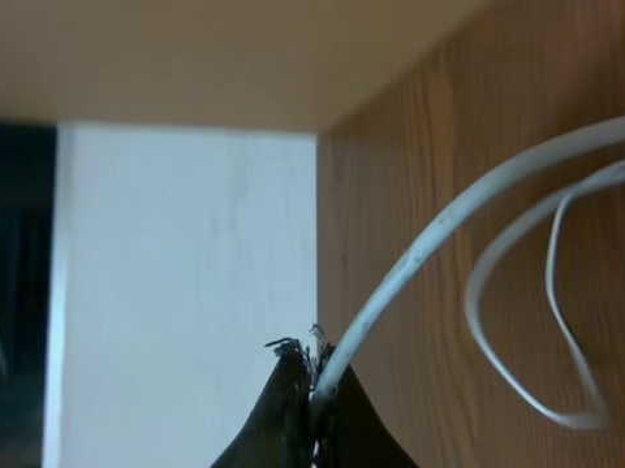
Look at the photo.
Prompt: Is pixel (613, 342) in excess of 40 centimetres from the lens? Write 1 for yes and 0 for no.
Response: 0

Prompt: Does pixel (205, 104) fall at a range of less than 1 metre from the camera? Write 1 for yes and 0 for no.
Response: 1

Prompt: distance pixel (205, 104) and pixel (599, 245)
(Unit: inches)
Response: Close to 17.6 inches.

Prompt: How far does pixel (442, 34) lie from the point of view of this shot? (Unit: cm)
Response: About 38.2 centimetres from the camera.

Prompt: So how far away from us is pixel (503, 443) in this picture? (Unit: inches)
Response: 12.2 inches, roughly.

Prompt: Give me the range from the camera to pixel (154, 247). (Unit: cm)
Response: 59.8 centimetres or so.

